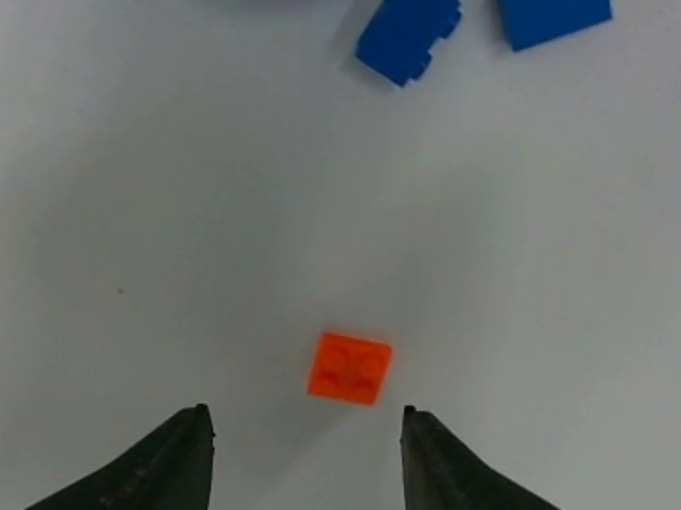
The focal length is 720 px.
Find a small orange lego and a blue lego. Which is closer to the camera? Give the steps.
Small orange lego: at (349, 369), depth ≈ 15.9 cm
Blue lego: at (417, 15), depth ≈ 11.2 cm
Compare the depths: 11.2 < 15.9
Closer: blue lego
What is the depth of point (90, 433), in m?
0.17
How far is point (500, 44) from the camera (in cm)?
11.9
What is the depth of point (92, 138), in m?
0.13
